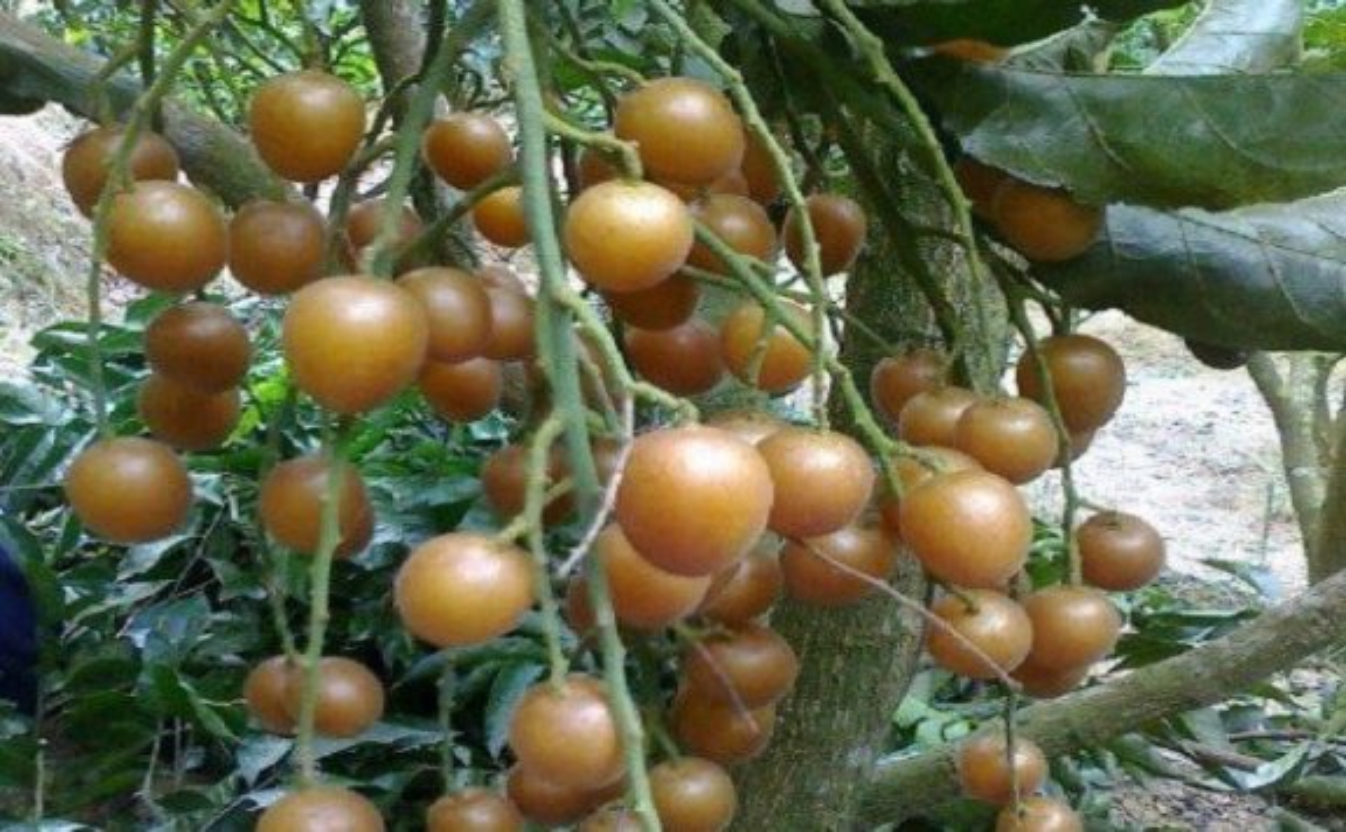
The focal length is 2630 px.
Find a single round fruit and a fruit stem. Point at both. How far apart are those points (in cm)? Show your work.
Single round fruit: pixel (692, 498), depth ≈ 52.5 cm
Fruit stem: pixel (318, 599), depth ≈ 54.6 cm
Difference across the image ≈ 8.1 cm
Depth difference = 54.6 - 52.5 = 2.1 cm
Straight-line distance = sqrt(difference across the image^2 + depth difference^2) = sqrt(8.1^2 + 2.1^2) = 8.4 cm
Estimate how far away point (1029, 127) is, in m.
0.627
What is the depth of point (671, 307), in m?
0.610
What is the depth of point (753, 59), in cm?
66.4
